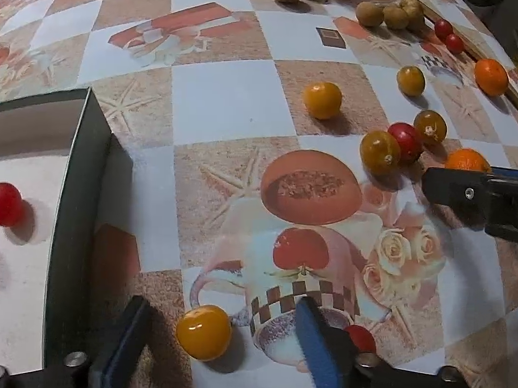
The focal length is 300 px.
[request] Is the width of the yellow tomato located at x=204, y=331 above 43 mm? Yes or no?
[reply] no
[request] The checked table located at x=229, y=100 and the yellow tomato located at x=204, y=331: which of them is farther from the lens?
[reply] the checked table
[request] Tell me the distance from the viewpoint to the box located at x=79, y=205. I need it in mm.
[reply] 116 mm
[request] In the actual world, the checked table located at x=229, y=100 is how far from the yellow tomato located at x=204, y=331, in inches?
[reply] 4.9 in
